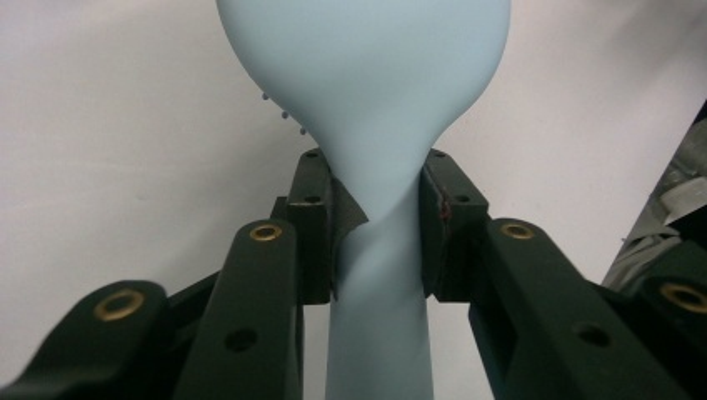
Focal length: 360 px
the spot at x=319, y=375 z-depth:
5.3 inches.
camera depth of the hairbrush near x=376, y=225:
3.3 inches.
less depth (the spot at x=687, y=25 vs the spot at x=387, y=219):
The spot at x=387, y=219.
the hairbrush near x=376, y=225 distance from the spot at x=55, y=82:
6.0 inches.
the spot at x=536, y=209/the spot at x=456, y=227 farther from lens:
The spot at x=536, y=209.
which nearer the spot at x=55, y=82 vs the spot at x=374, y=317:
The spot at x=374, y=317.
real distance the spot at x=687, y=25 to the spot at x=456, y=227:
12.9 inches.
